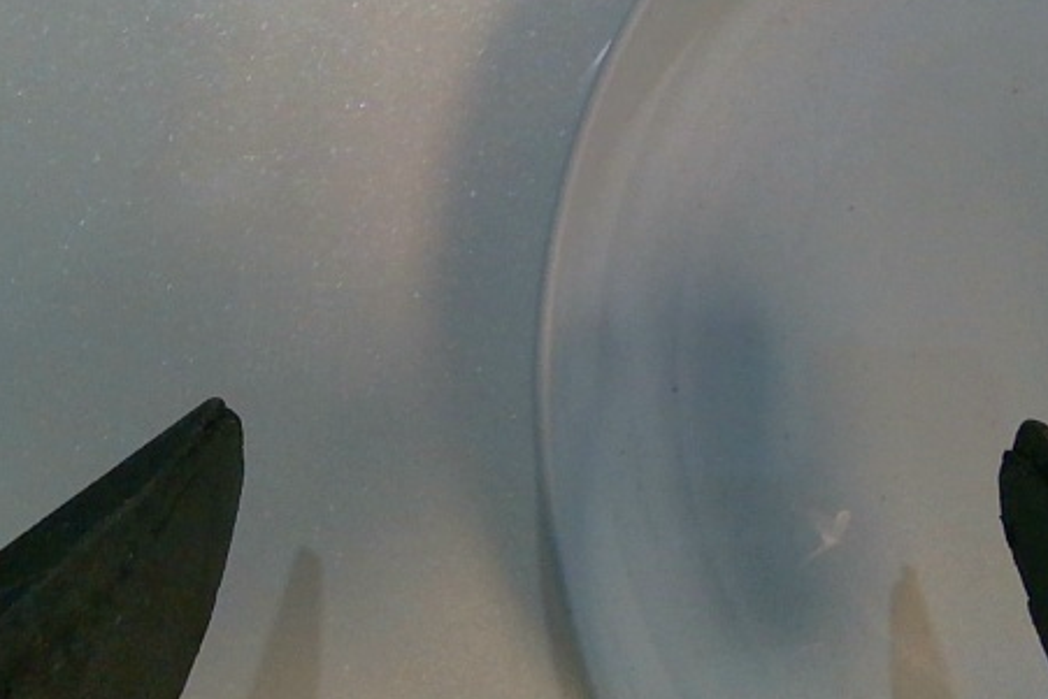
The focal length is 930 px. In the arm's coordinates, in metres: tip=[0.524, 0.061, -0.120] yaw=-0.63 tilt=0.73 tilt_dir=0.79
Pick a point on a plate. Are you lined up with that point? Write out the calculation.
Plate: at (888, 198)
Going straight down, the gripper lands at: (568, 439)
Error right in the image ≈ 0.051 m
Error up in the image ≈ 0.037 m
Image right, in the arm's axes = (cos(yaw), sin(yaw)) = (cos(-0.63), sin(-0.63)) = (0.808, -0.589)
Image up, in the arm's axes = (-sin(yaw), cos(yaw)) = (0.589, 0.808)
Move = error right × image right + error up × image up = 0.051 × (0.808, -0.589) + 0.037 × (0.589, 0.808) = (0.063, 0.000) m
New position = tip + move = (0.524, 0.061) + (0.063, 0.000) = (0.587, 0.061) m
Distance to move = √(0.063² + 0.000²) = 0.063 m
Lined up (within 0.02 m)? 0.063 ≥ 0.02, so no
